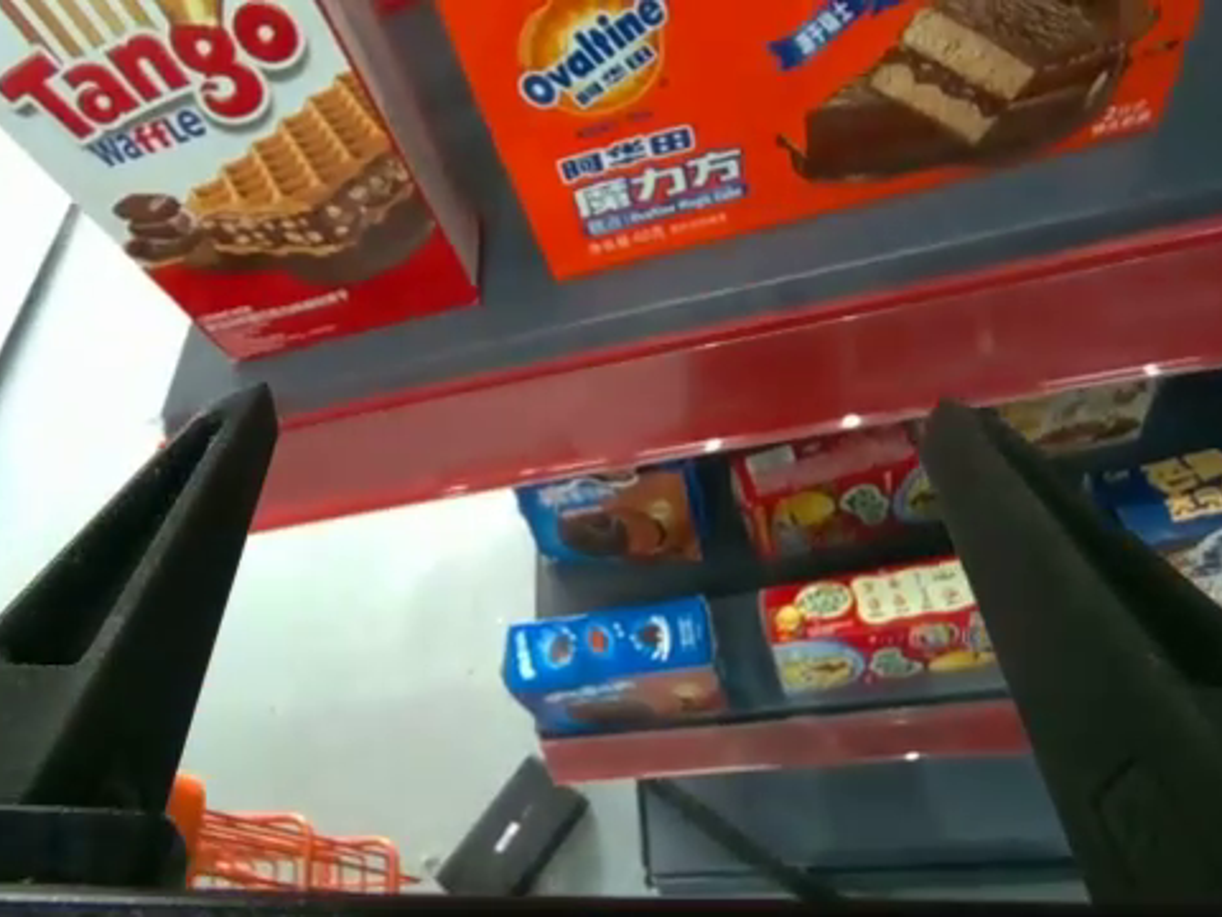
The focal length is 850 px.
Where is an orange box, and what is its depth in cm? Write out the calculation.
Location: (703, 118)
Edges: (497, 138), (1108, 138)
Span in pixels = 1108 - 497 = 611 px
Physical span: about 16.7 cm
Distance = focal length * physical span / span in pixels = 850 * 16.7 / 611 = 23.2 cm
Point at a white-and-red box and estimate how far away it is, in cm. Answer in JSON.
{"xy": [217, 115], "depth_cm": 22.0}
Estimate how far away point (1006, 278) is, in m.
0.22
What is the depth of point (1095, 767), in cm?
8.6
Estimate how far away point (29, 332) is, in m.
2.03
